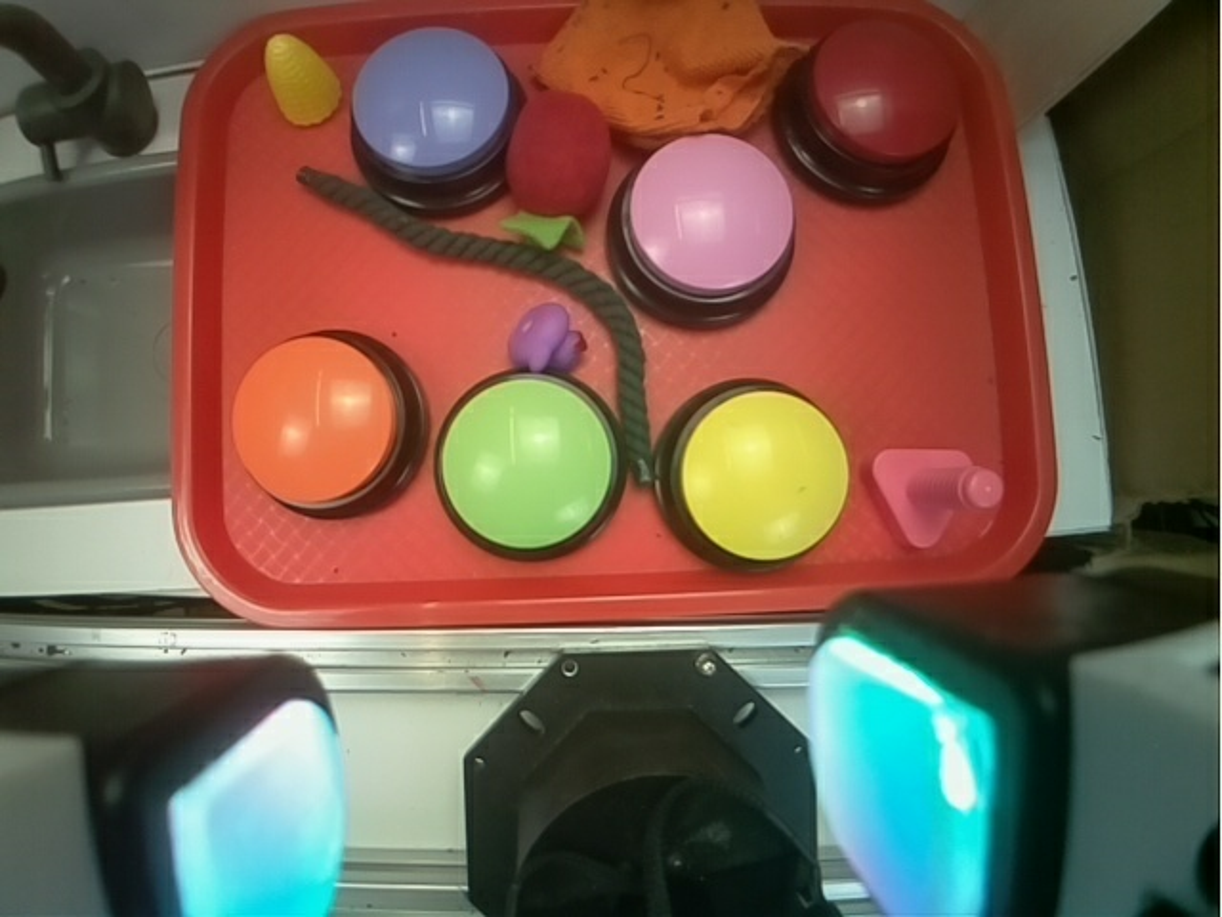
Operator: If the red button at [883, 90] and the dark-red fuzzy plush strawberry at [556, 149] were packed into a tray keeping their left-to-right order from the photo, which end would the red button at [883, 90] go in, left or right?
A: left B: right
Robot: B
Operator: Scanning the image from right to left, is the red button at [883, 90] passed before the dark-red fuzzy plush strawberry at [556, 149]?
A: yes B: no
Robot: A
